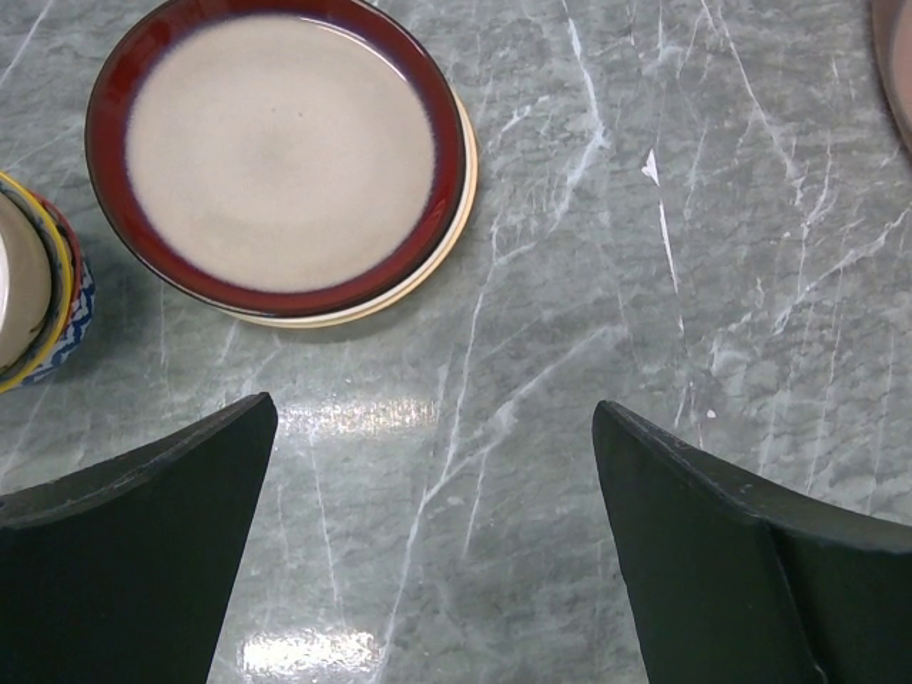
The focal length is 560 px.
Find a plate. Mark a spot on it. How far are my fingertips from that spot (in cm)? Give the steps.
Where the fingertips would meet: pixel (431, 412), depth ~ 14.9 cm
Plate: pixel (277, 148), depth ~ 32.1 cm
Ahead = object depth - fingertip depth = 32.1 - 14.9 = 17.2 cm
Right of the fingertips ~ -9.6 cm
Down from the fingertips ~ -13.1 cm
Distance = sqrt(ahead**2 + right**2 + down**2) = sqrt(17.2**2 + (-9.6)**2 + (-13.1)**2) = 23.7 cm
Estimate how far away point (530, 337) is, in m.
0.336
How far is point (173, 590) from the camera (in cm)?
9.9
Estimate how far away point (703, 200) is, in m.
0.358
